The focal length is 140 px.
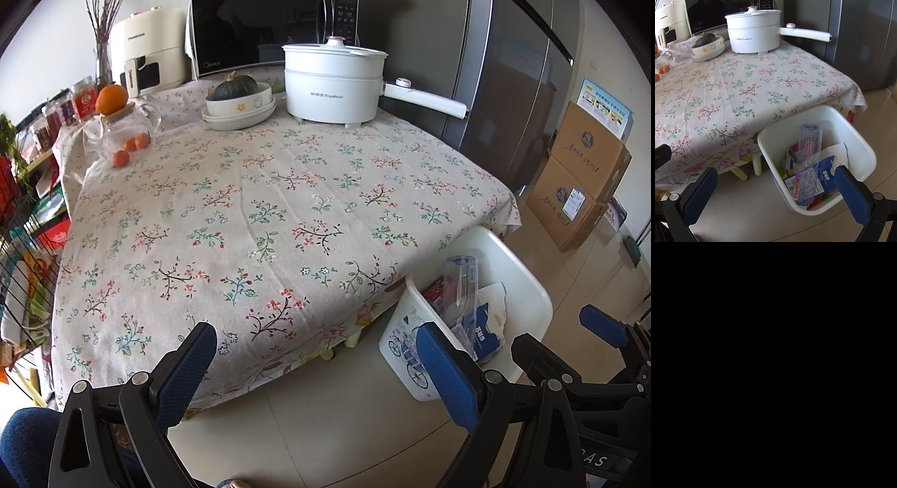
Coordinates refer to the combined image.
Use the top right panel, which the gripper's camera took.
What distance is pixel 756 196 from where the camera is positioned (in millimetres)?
504

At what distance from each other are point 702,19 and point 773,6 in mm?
365

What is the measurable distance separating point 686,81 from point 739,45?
0.24m

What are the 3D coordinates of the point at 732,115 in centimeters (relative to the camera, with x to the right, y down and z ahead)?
(-8.4, -1.1, 26.3)

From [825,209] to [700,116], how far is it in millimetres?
304

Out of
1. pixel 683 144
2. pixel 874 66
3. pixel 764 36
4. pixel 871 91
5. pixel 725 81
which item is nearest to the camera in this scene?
pixel 683 144

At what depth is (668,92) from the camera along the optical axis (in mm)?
357

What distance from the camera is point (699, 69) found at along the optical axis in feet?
1.47

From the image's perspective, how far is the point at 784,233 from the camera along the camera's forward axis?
399 millimetres

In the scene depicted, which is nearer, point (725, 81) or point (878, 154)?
point (725, 81)

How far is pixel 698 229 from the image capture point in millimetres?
364

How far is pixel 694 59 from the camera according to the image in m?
0.48

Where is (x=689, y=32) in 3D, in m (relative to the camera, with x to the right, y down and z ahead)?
(-0.477, -0.493, 0.540)

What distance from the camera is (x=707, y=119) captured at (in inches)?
10.11

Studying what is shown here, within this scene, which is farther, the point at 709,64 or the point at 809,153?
the point at 709,64

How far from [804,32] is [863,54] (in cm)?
36.6

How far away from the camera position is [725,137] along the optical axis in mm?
244
